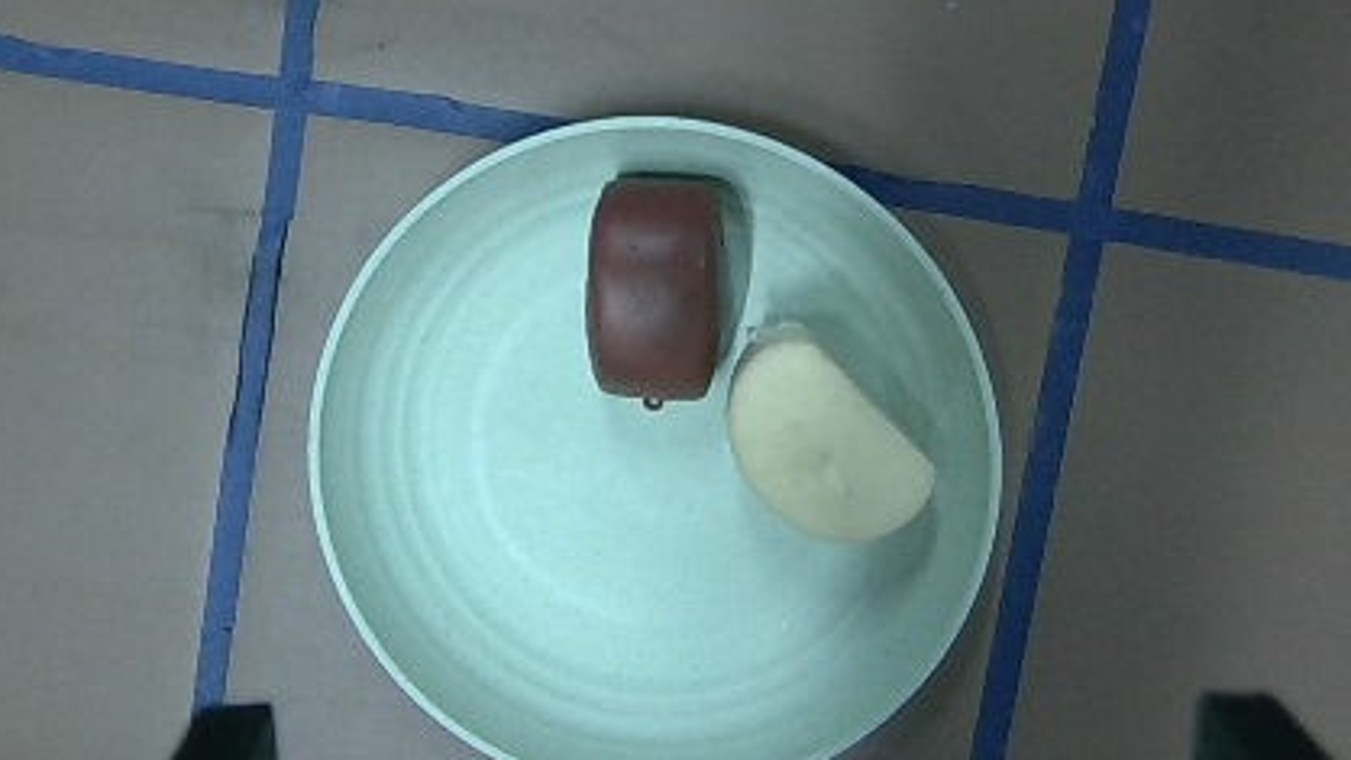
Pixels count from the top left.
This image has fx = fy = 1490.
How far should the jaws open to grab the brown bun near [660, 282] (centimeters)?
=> Best guess: 4.1 centimeters.
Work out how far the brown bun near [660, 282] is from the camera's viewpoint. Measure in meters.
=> About 0.412 meters from the camera.
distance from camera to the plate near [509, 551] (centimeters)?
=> 46.1 centimeters.
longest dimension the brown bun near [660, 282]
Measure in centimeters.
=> I'd guess 6.5 centimeters.
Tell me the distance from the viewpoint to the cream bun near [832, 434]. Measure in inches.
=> Depth: 16.2 inches.
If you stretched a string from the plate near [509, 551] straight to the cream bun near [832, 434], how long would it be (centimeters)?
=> approx 11.4 centimeters
